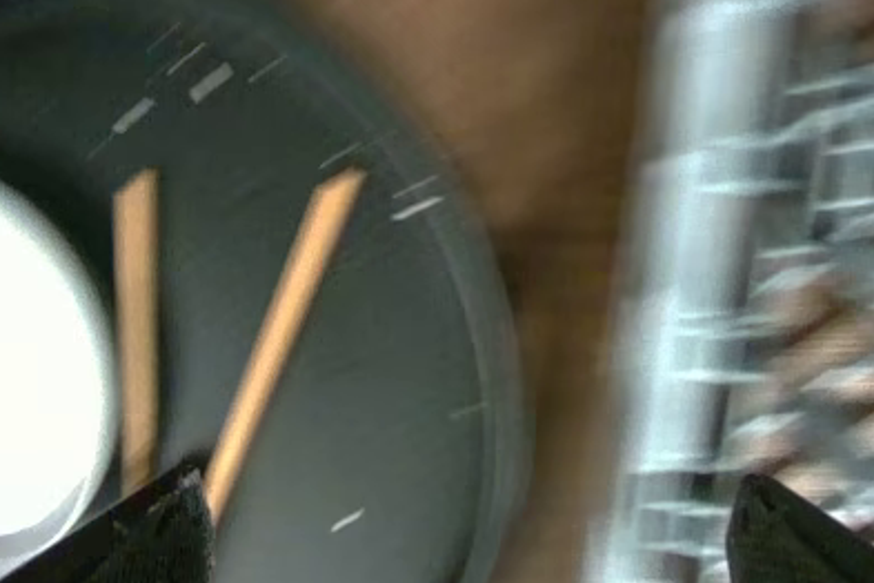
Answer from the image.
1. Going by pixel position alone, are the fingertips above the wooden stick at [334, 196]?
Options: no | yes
no
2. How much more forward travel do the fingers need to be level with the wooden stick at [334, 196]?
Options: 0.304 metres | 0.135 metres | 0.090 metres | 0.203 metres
0.203 metres
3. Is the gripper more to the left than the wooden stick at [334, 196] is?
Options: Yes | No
No
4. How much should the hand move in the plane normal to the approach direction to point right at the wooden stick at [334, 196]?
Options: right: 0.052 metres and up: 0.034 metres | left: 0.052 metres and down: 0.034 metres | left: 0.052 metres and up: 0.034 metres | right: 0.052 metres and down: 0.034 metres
left: 0.052 metres and down: 0.034 metres
